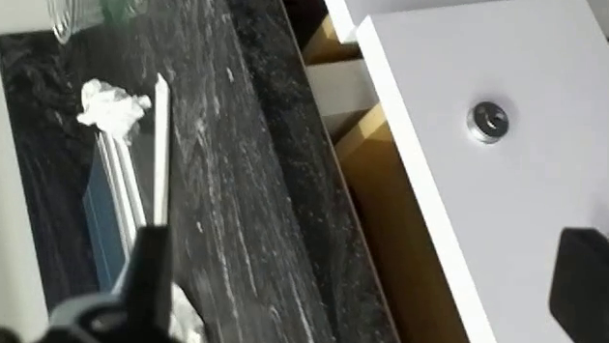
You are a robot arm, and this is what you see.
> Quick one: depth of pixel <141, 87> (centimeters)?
67.6 centimeters
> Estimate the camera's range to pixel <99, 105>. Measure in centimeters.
71.7 centimeters
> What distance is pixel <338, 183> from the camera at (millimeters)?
440 millimeters
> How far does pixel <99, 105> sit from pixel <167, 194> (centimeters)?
14.9 centimeters
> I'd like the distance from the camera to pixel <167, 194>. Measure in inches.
25.1 inches
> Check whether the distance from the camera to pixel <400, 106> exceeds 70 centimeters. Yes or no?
No
